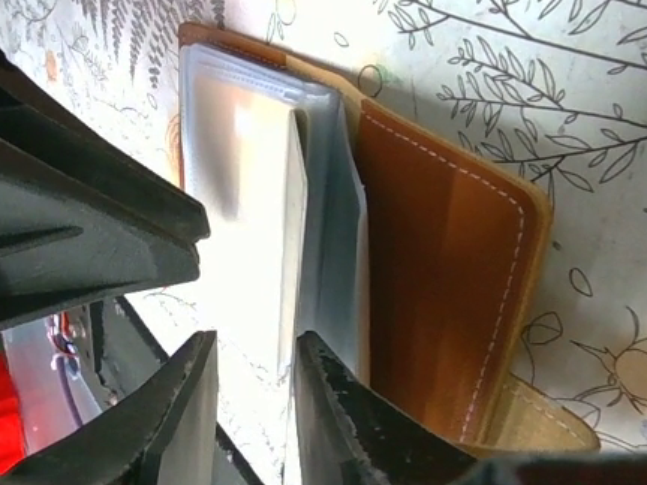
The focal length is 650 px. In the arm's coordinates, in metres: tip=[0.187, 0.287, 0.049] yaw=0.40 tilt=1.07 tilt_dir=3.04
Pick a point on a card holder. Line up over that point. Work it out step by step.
Card holder: at (460, 216)
Going straight down, the gripper lands at: (388, 295)
Offset right in the image ~ 0.019 m
Offset up in the image ~ 0.028 m
Image right, in the arm's axes = (cos(yaw), sin(yaw)) = (cos(0.40), sin(0.40)) = (0.921, 0.389)
Image up, in the arm's axes = (-sin(yaw), cos(yaw)) = (-0.389, 0.921)
Move = offset right * image right + offset up * image up = 0.019 * (0.921, 0.389) + 0.028 * (-0.389, 0.921) = (0.007, 0.033) m
Goal = tip + move = (0.187, 0.287) + (0.007, 0.033) = (0.194, 0.320) m
Length of the move = sqrt(0.007**2 + 0.033**2) = 0.034 m
Lined up already (within 0.02 m)? 0.034 >= 0.02, so no
